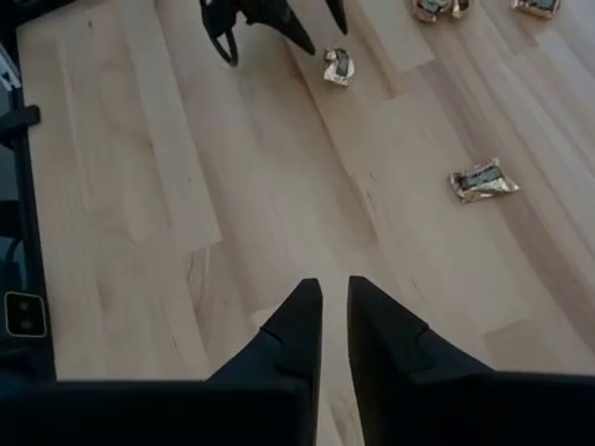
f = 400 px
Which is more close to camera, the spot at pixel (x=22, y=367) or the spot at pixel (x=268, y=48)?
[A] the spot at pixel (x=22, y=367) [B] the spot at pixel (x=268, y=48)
B
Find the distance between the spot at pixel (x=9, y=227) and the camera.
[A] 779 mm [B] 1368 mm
A
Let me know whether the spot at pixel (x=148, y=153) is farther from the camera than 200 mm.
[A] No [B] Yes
B
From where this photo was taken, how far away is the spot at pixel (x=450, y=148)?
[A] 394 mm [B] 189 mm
A
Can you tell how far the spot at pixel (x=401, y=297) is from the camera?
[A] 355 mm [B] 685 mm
A
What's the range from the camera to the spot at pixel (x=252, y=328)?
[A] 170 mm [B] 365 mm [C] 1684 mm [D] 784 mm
B
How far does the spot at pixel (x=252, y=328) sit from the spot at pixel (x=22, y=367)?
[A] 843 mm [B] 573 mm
B
